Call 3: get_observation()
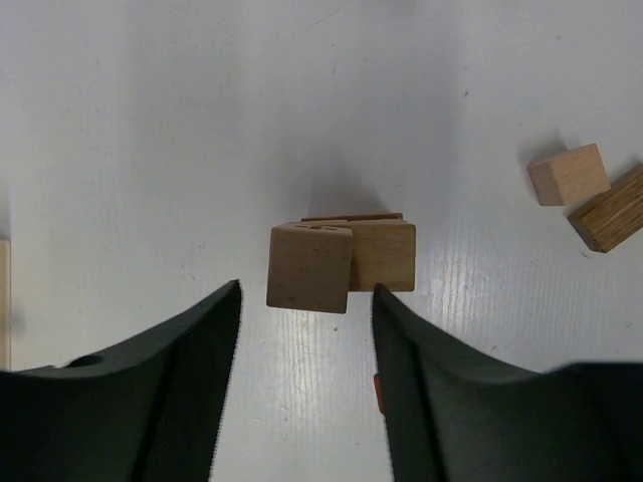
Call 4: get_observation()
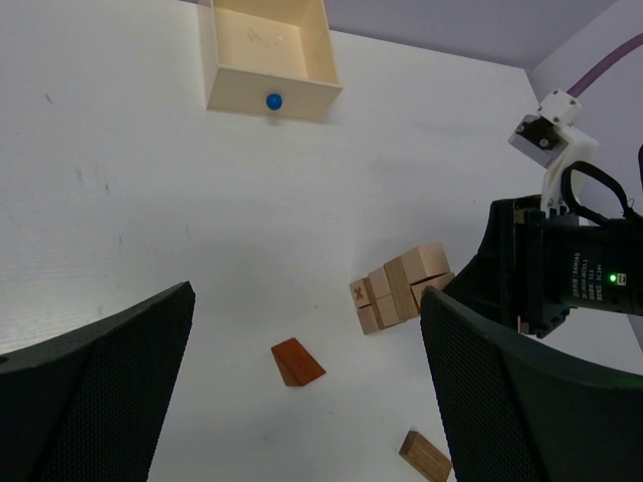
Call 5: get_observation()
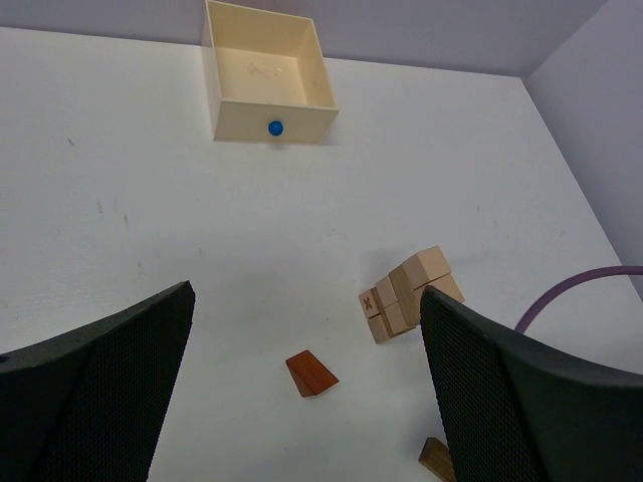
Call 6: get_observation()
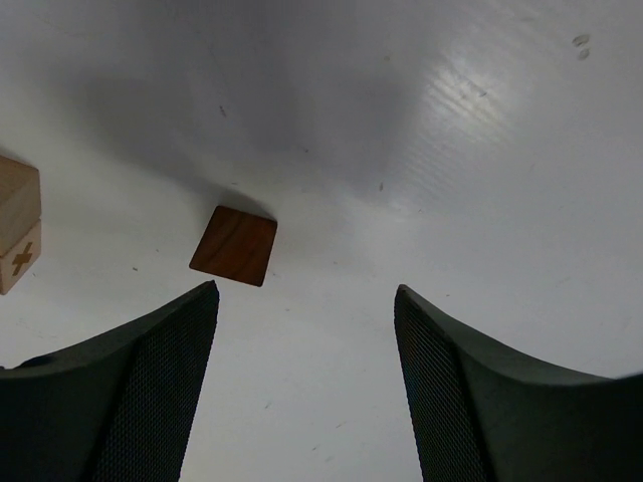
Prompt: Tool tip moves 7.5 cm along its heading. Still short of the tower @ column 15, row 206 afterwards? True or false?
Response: False

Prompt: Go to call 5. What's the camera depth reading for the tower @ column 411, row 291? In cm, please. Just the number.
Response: 39.4

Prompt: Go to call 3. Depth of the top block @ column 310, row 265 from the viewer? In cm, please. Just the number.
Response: 14.1

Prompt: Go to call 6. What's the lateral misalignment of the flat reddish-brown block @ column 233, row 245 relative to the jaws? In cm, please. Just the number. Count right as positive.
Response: -3.1

